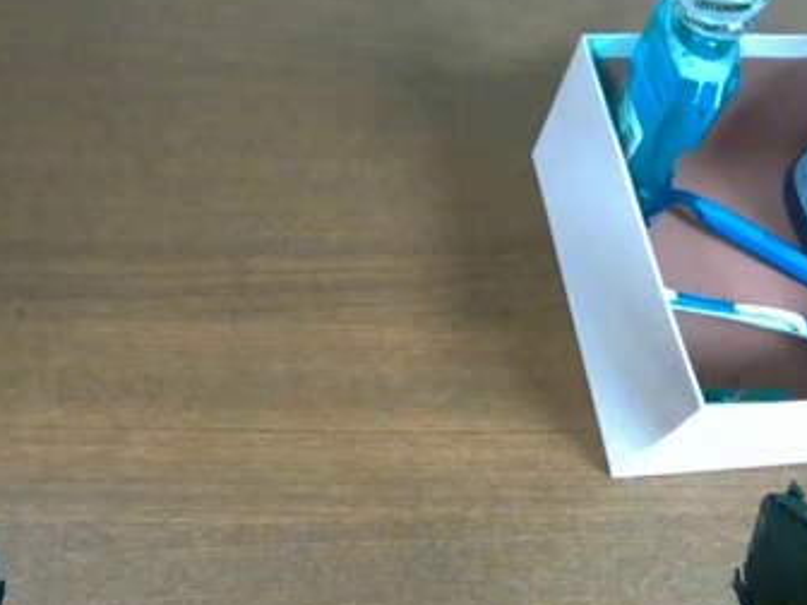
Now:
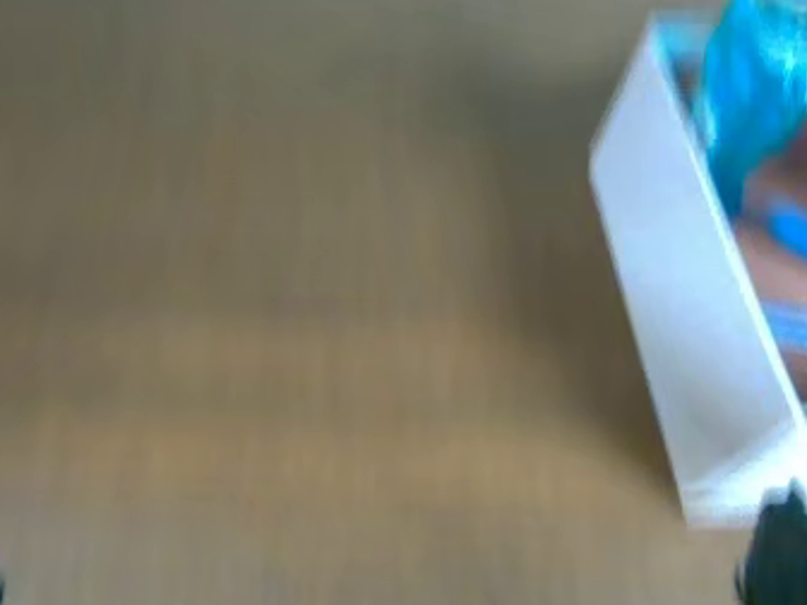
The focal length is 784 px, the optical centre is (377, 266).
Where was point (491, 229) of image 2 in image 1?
[440, 217]
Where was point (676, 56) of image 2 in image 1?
[604, 62]
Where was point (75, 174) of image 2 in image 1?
[43, 170]
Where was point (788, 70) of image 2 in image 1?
[703, 77]
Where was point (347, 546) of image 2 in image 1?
[308, 516]
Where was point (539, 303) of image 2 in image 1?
[484, 287]
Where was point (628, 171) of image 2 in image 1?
[564, 167]
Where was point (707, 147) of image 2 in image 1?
[632, 147]
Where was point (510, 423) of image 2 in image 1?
[456, 400]
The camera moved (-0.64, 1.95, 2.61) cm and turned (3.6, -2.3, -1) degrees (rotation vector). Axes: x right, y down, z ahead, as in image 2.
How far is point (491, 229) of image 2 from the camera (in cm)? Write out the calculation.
Same point in image 1: (440, 217)
Lens distortion: small
With the camera's turn undone = (440, 217) rotated by (-3.6, 2.3, 1) degrees = (472, 268)
Disparity in y = 268 - 229 = 39 px
Pixels from centre = 268 - 266 = 2 px
Depth = (focal length * move down - pixels from centre * move ahead) / disparity = (784 * 1.95 - 2 * 2.61) / 39 = (1528.8 - 5.22) / 39 = 1523.58 / 39 = 39.1 cm
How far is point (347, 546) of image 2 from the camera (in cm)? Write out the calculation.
Same point in image 1: (308, 516)
Lens distortion: small
With the camera's turn undone = (308, 516) rotated by (-3.6, 2.3, 1) degrees = (334, 570)
Disparity in y = 570 - 546 = 24 px
Pixels from centre = 570 - 266 = 304 px
Depth = (focal length * move down - pixels from centre * move ahead) / disparity = (784 * 1.95 - 304 * 2.61) / 24 = (1528.8 - 793.44) / 24 = 735.36 / 24 = 30.6 cm
